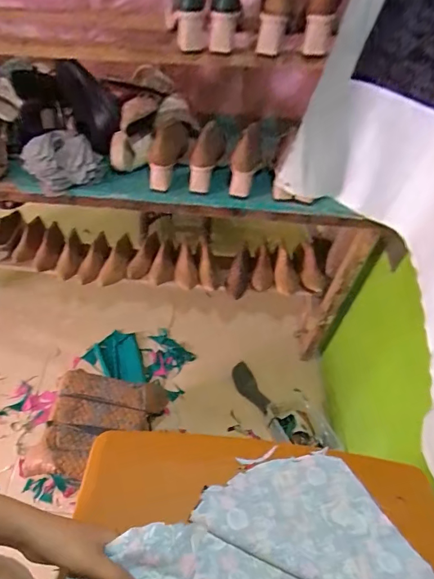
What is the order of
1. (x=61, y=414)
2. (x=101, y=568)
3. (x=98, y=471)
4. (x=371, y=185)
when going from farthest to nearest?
(x=371, y=185), (x=61, y=414), (x=98, y=471), (x=101, y=568)

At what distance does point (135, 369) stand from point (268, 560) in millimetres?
1110

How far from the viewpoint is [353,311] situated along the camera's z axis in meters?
1.369

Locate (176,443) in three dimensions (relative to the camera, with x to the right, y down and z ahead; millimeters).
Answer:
(-56, 218, 526)

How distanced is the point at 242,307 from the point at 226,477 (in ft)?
3.816

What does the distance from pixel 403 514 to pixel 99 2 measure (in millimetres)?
1366

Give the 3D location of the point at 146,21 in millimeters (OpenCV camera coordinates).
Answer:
(-189, -570, 1202)

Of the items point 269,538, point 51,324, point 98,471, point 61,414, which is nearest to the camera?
point 269,538

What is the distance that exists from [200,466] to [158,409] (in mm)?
580

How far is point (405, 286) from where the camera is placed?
1.199 meters

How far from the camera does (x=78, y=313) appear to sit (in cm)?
162.5

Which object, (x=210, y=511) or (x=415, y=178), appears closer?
(x=210, y=511)

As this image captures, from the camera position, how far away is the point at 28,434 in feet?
3.901

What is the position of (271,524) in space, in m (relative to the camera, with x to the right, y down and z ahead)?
(0.070, 0.292, 0.451)

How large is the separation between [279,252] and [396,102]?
0.607 metres

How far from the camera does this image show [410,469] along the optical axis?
53.8 centimetres

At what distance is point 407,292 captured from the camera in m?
1.196

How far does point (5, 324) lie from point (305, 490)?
1.394m

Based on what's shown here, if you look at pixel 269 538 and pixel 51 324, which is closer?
pixel 269 538

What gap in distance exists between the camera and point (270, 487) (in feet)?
1.638

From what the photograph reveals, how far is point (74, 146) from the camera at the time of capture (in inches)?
45.18

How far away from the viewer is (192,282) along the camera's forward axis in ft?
4.929

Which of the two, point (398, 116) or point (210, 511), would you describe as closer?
point (210, 511)
